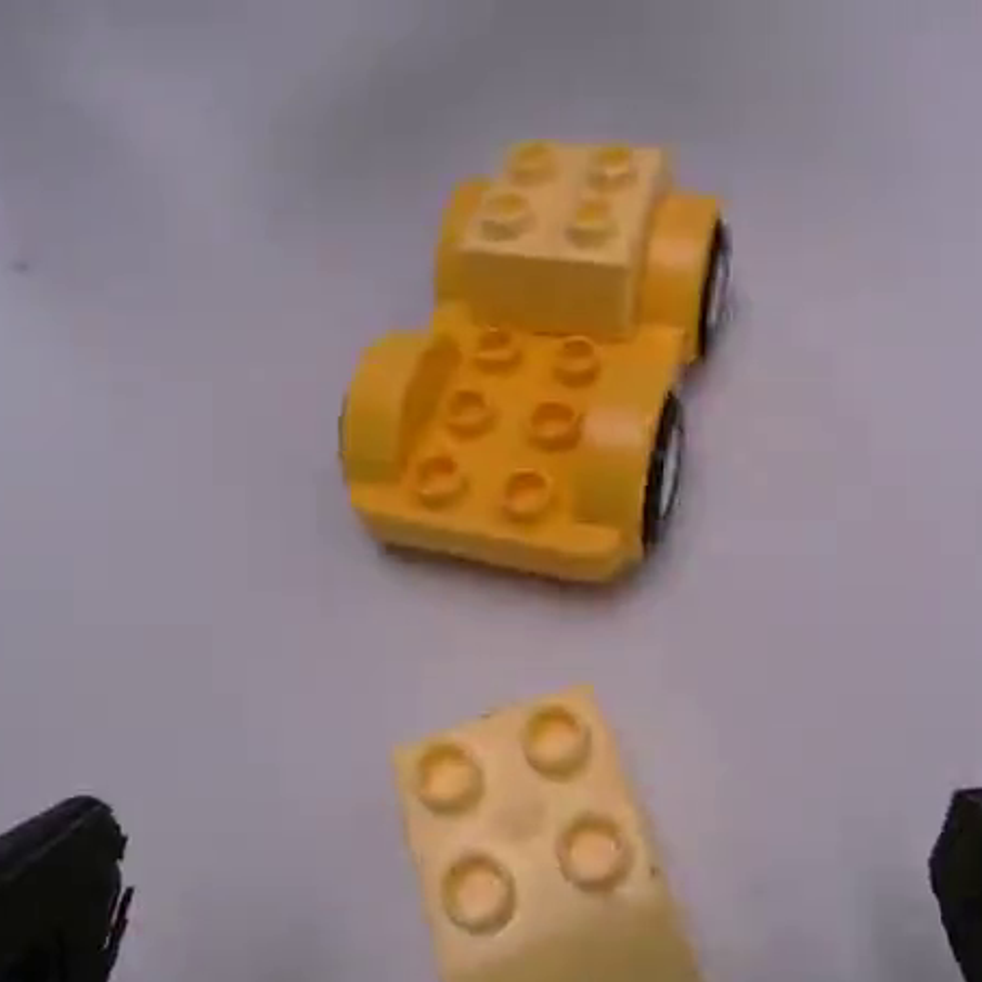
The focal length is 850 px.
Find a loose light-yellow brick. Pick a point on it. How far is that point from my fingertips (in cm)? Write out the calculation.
Where the fingertips would meet: at (533, 842), depth ≈ 9.5 cm
Loose light-yellow brick: at (536, 848), depth ≈ 11.4 cm
Ahead = object depth − fingertip depth = 11.4 − 9.5 = 1.9 cm
Right of the fingertips ≈ 0.1 cm
Down from the fingertips ≈ 0.8 cm
Straight-line distance = √(ahead² + right² + down²) = √(1.9² + 0.1² + 0.8²) = 2.1 cm
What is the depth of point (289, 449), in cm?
18.7
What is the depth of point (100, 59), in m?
0.30
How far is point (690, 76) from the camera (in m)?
0.25
